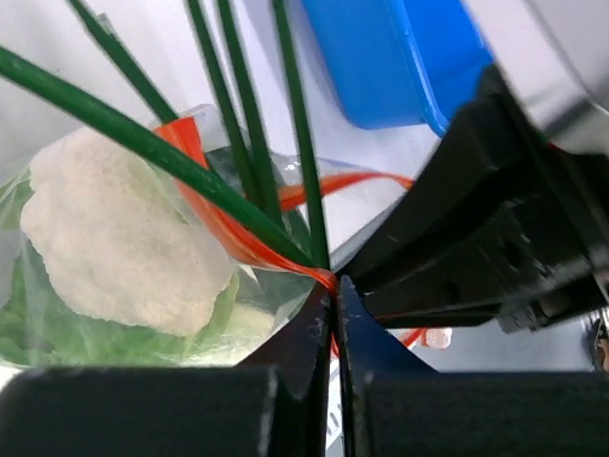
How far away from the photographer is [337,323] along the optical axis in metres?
0.104

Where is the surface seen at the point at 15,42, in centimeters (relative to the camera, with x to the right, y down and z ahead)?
(-18.8, -12.1, 31.7)

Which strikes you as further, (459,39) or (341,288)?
(459,39)

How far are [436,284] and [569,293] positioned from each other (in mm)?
47

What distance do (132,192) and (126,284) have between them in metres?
0.046

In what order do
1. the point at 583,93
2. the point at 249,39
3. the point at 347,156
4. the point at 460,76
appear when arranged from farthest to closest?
the point at 460,76 → the point at 347,156 → the point at 249,39 → the point at 583,93

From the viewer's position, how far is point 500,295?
0.410 feet

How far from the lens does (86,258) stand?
238 millimetres

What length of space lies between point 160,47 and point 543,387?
1.312ft

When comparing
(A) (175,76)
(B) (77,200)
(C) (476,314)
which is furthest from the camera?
(A) (175,76)

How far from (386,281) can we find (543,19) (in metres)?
0.107

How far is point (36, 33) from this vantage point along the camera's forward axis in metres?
0.326

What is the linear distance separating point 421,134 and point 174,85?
1.041 ft

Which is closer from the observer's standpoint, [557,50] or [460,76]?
[557,50]

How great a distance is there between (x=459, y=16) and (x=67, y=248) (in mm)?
613

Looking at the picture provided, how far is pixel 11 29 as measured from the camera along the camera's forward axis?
0.317m

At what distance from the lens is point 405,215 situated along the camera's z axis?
15.3 cm

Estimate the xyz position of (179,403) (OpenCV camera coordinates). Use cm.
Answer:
(-0.9, 1.2, 3.4)

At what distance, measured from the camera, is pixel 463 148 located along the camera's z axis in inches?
4.90

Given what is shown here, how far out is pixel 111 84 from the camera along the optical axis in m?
0.353

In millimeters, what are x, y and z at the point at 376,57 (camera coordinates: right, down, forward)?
(64, -154, 417)

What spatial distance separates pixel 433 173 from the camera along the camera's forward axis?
0.457 ft

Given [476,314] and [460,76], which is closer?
[476,314]
